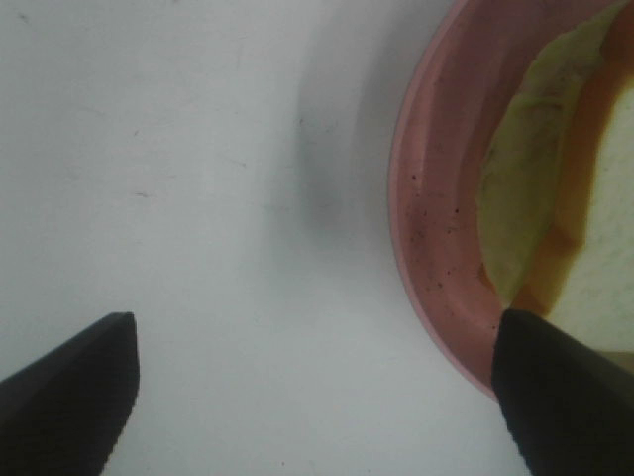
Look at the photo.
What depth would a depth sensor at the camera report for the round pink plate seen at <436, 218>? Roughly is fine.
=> I'd say 0.21 m.
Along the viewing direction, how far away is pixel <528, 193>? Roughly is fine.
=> 0.18 m from the camera.
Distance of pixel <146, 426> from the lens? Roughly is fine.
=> Around 0.23 m.
